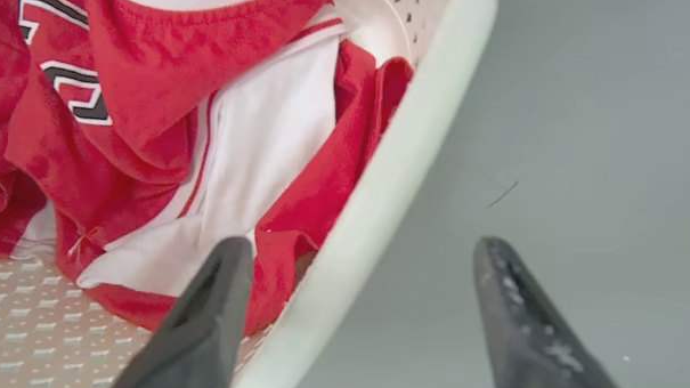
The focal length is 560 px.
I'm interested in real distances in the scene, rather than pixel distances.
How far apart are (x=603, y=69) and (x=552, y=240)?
3.66 inches

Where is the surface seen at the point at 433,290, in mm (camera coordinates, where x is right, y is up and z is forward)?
(46, -50, 293)

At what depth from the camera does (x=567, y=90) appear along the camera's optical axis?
0.295 metres

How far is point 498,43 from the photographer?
300mm

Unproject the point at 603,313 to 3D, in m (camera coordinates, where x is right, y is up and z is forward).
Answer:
(0.131, -0.060, 0.282)

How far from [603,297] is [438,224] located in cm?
9.1

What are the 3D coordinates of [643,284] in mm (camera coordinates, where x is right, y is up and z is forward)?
(151, -46, 282)

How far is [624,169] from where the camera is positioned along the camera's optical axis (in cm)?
28.8

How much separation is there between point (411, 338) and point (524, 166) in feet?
0.353

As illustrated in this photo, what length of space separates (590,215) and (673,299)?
0.059 meters

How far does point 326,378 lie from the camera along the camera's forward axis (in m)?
0.292

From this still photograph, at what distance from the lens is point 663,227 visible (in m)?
0.284

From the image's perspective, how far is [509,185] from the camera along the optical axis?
0.294m

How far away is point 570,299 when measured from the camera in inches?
11.17

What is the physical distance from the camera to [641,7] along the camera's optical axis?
0.293 meters

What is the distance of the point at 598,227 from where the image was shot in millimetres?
287
